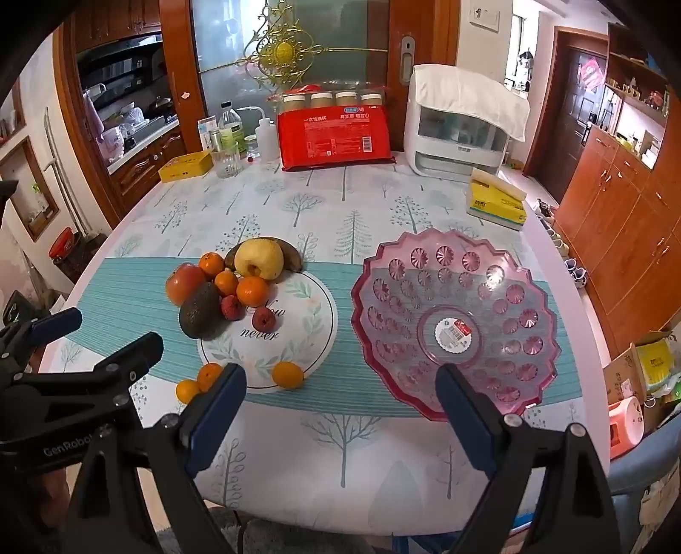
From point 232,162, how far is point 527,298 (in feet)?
2.38

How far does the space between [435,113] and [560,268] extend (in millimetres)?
434

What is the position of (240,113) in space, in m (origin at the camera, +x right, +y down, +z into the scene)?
(-0.297, -0.528, 0.590)

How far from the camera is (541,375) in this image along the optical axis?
221 mm

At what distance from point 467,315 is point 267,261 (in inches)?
11.49

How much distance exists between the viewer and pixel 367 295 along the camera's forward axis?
0.964ft

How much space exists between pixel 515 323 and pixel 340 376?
247 mm

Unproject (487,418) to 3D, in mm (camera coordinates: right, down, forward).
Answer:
(51, 44, 74)

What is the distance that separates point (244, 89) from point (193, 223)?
499 millimetres

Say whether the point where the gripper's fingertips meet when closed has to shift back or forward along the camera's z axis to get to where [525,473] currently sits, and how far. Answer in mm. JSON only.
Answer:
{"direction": "back", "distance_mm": 82}

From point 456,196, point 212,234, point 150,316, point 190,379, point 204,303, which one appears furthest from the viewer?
point 456,196

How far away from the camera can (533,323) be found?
0.28m

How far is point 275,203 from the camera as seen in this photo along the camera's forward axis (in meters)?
0.51

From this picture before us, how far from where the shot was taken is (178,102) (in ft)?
1.90

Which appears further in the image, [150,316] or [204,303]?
[150,316]

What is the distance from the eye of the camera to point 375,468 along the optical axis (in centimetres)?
22.9

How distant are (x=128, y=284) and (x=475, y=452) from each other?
57.0 cm

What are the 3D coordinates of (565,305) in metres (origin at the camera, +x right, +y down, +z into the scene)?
(0.412, 0.023, 0.348)

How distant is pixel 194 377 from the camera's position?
28.9 cm

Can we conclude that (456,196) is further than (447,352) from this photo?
Yes

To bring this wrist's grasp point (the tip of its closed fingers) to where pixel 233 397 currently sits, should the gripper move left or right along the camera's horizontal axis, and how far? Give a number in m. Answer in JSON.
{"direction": "left", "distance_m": 0.047}

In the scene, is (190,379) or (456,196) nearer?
(190,379)

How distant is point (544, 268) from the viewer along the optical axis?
403 mm

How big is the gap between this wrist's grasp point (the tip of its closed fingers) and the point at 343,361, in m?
0.18

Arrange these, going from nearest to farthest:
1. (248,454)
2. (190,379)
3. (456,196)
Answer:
1. (248,454)
2. (190,379)
3. (456,196)

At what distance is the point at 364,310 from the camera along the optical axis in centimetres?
27.8

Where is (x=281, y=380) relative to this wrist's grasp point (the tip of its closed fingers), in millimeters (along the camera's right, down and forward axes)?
(-68, 60, 142)
